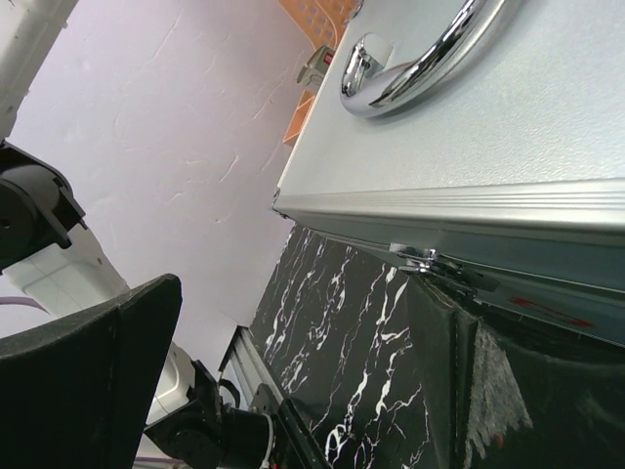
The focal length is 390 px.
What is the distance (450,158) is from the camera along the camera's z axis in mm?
107

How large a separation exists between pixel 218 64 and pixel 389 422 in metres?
0.62

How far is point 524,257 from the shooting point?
9.3 cm

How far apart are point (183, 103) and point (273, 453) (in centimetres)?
55.3

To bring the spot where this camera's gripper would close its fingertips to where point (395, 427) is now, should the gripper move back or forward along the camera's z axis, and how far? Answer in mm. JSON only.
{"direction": "forward", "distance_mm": 149}

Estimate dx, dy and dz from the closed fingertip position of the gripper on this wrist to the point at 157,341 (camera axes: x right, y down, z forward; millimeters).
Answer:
(-42, 17, -26)

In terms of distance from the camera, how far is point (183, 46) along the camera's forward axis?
642 millimetres

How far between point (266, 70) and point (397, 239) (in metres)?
0.64

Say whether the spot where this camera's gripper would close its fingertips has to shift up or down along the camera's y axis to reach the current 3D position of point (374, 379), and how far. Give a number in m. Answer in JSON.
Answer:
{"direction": "down", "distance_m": 0.110}

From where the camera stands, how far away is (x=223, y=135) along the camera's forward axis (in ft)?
2.24

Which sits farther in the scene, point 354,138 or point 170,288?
point 354,138

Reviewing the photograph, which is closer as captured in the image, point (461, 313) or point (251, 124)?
point (461, 313)

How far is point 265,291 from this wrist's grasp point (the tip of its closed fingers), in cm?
56.7

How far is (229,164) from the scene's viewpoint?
693 mm

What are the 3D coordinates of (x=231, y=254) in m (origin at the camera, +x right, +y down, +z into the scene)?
(-0.151, 0.030, 0.714)

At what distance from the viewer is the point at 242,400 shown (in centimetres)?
59.7

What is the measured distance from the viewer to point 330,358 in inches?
16.56

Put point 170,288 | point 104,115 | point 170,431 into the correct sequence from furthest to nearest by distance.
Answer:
point 104,115
point 170,431
point 170,288

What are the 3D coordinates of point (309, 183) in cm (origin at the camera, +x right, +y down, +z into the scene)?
(-0.2, -2.9, 20.3)

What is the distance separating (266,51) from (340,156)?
0.60 metres

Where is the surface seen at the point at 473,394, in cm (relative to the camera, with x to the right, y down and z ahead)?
(3.8, 3.7, 9.1)

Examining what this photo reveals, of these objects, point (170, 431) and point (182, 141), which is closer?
point (170, 431)

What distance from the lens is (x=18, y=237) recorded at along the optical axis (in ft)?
0.92

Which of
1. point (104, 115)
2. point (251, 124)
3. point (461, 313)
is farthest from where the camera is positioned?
point (251, 124)

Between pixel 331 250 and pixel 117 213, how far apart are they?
376 millimetres

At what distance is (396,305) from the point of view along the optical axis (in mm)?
356

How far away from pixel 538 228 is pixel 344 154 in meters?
0.11
